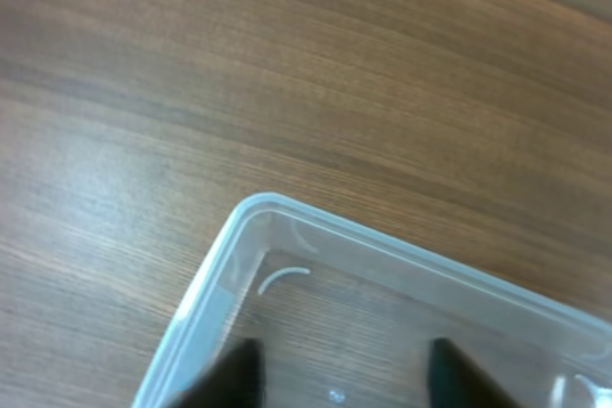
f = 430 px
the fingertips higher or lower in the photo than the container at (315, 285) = Lower.
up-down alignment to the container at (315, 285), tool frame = Down by 11.5 centimeters.
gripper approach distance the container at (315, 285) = 18.2 centimeters.
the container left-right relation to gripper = Left.
